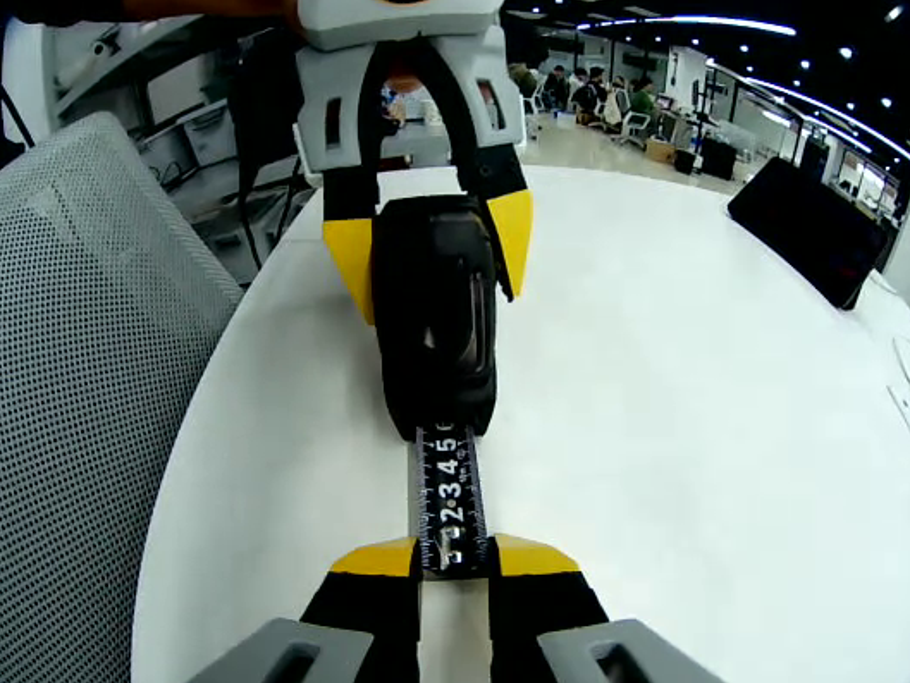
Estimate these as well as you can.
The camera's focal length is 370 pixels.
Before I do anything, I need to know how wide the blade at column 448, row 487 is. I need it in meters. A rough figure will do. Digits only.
0.02
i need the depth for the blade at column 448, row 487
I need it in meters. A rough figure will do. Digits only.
0.13
